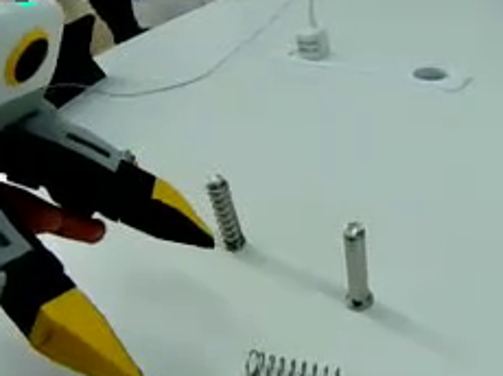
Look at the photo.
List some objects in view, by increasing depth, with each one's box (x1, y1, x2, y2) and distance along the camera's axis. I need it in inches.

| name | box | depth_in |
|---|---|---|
| silver metal pin | [343, 221, 374, 310] | 10.4 |
| metal spring | [208, 175, 245, 251] | 12.6 |

